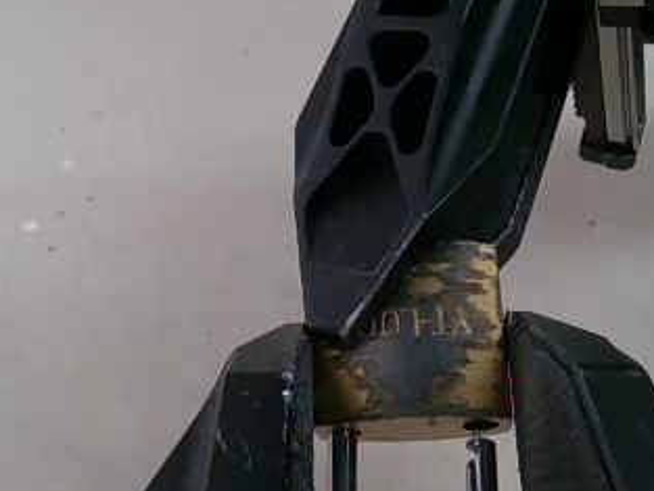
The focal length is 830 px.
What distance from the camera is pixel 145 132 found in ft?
1.016

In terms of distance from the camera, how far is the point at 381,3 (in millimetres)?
110

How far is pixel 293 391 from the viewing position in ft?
0.252

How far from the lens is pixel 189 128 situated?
0.313 metres

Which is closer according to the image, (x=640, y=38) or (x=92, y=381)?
(x=640, y=38)

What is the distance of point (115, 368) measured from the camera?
0.727 ft

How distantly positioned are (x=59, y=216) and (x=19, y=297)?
0.127 feet

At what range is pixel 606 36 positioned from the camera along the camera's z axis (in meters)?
0.131

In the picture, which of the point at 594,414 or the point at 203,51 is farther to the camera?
the point at 203,51

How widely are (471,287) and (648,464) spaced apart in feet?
0.117

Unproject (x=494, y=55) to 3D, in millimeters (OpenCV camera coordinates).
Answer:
(21, -24, 105)

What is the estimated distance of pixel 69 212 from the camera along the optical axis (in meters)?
0.272

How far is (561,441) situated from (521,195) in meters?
0.042

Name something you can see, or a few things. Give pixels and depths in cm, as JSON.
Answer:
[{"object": "padlock", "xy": [416, 372], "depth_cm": 9.3}]

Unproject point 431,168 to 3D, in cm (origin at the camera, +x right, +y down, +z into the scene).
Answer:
(1.2, -0.9, 10.0)

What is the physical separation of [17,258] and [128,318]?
4.6cm

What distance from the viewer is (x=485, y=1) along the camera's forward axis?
106mm

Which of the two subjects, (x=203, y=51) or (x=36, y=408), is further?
(x=203, y=51)
